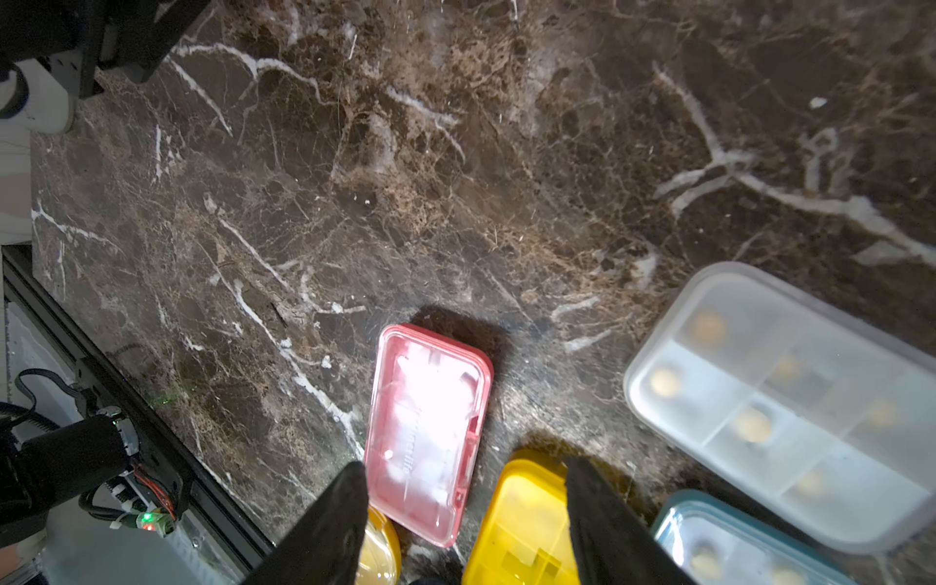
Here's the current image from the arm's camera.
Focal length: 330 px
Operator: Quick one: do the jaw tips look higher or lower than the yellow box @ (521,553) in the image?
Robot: Higher
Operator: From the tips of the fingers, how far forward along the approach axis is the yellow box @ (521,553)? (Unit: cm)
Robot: 3.1 cm
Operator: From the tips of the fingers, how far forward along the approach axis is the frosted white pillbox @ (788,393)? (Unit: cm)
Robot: 3.0 cm
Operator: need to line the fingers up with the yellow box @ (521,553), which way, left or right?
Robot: Right
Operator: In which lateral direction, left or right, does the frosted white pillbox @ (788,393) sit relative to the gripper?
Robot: Right
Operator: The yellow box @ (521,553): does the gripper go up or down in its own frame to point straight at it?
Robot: Down
